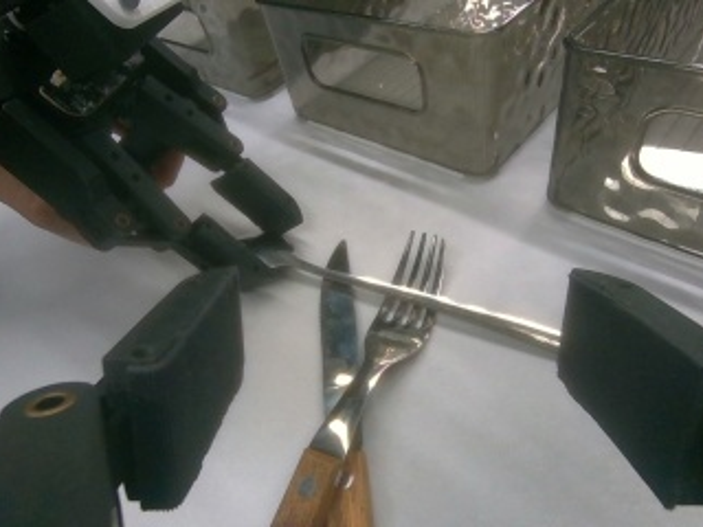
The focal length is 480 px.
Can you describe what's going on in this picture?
Black robotic grippers are working over a white surface where wooden-handled cutlery lies crossed. A thin metal utensil stretches across the cutlery, with one end at the gripper on the left. Translucent plastic containers stand in the background.
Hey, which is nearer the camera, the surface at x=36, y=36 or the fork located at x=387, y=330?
surface at x=36, y=36
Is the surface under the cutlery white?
Yes, the surface is white.
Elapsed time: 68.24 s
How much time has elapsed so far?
68.24 s
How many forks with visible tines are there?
One fork.
